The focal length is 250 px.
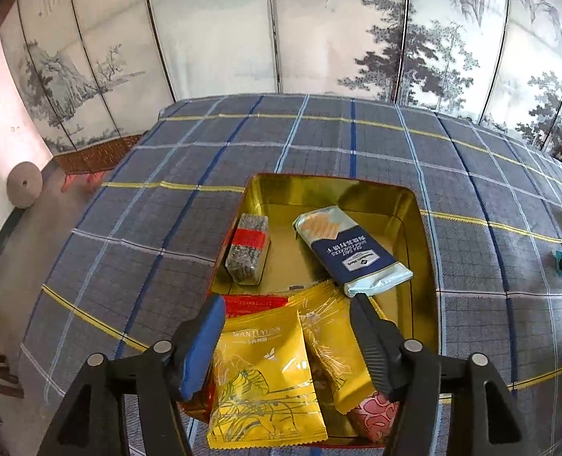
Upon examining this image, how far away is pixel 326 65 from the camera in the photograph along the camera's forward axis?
81.3cm

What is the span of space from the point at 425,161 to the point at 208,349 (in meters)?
0.396

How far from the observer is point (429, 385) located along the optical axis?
0.165 feet

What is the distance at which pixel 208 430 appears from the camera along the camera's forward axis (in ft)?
0.355

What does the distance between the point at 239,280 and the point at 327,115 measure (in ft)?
1.197

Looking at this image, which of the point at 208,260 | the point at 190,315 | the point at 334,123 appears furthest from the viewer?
the point at 334,123

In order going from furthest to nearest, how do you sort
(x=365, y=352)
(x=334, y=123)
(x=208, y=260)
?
(x=334, y=123), (x=208, y=260), (x=365, y=352)

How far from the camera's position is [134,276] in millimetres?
245

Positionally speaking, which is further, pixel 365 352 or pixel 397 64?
pixel 397 64

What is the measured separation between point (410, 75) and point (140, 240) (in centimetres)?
103.4

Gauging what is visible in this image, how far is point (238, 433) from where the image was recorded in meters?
0.109

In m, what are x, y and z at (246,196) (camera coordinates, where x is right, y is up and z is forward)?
(-0.034, 0.031, 0.244)

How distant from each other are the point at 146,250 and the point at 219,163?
170 mm

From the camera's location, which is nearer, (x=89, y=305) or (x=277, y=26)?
(x=89, y=305)

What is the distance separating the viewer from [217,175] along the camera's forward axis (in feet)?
1.116

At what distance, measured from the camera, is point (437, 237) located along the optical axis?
248mm

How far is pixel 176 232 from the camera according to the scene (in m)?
0.280

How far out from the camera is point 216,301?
0.100 meters

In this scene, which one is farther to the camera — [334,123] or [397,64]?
[397,64]

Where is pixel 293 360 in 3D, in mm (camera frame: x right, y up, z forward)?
(7, -81, 135)

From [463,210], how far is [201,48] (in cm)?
106.4

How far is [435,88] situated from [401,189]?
2.992 ft

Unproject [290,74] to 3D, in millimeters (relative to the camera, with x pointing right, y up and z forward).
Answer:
(37, 640, 881)
